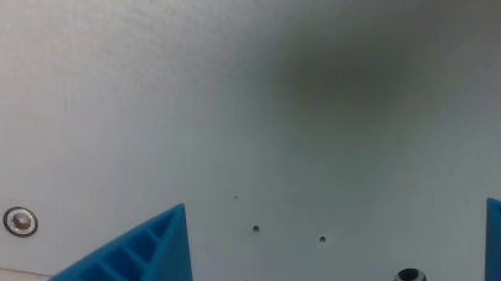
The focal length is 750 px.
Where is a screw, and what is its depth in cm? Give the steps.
Pixel: (20, 222)
Edges: (4, 214), (35, 229)
Size in pixels = √((35 - 4)² + (229 - 214)²) = 34 px
Real size ≈ 1.4 cm
Distance = focal length · real size / size in pixels = 750 · 1.4 / 34 = 30.9 cm
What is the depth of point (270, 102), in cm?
28.8
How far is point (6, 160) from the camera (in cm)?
29.7
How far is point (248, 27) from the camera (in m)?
0.276
